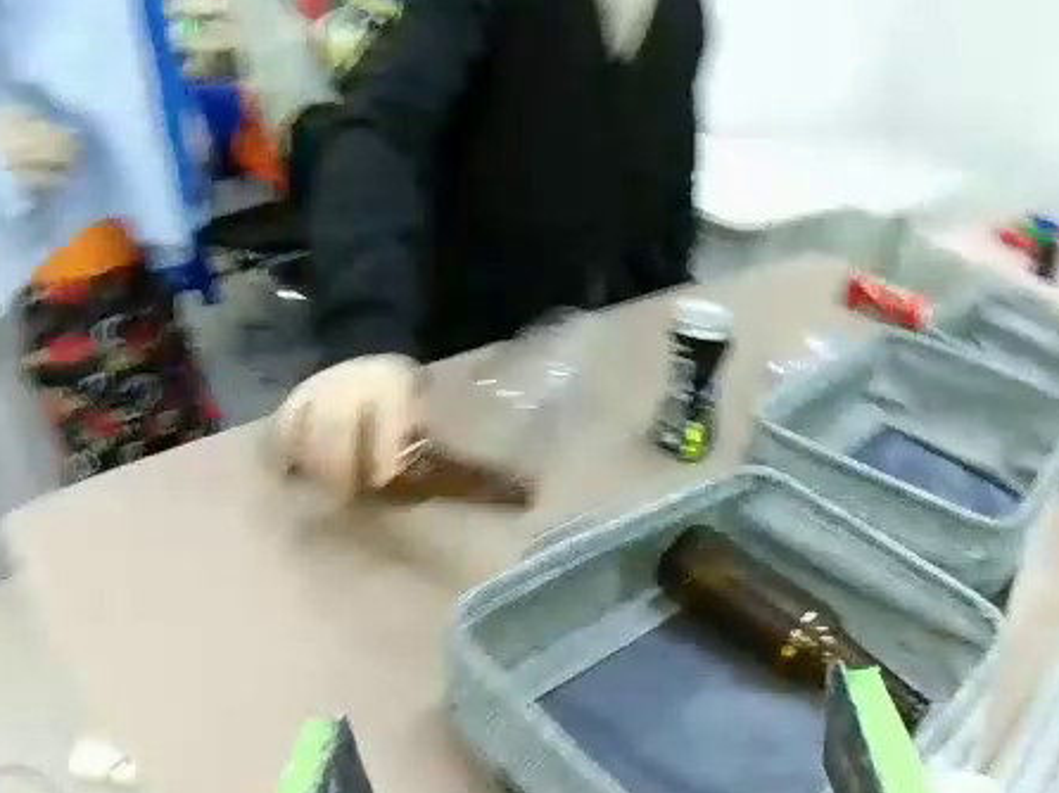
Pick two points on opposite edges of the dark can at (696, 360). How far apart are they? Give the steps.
Actual size ≈ 13.3 cm
Opposite edges: (678, 456), (708, 302)
Size in the image = √((708 - 678)² + (456 - 302)²) = 157 px
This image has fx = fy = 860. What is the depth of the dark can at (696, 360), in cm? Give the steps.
Depth = focal length · actual size / size in the image = 860 · 13.3 / 157 = 72.9 cm
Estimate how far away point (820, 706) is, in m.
0.51
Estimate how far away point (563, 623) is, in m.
0.52
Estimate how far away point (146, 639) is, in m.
0.49
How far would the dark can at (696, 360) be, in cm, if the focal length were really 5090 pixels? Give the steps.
Depth = focal length · actual size / size in the image = 5090 · 13.3 / 157 = 431.2 cm
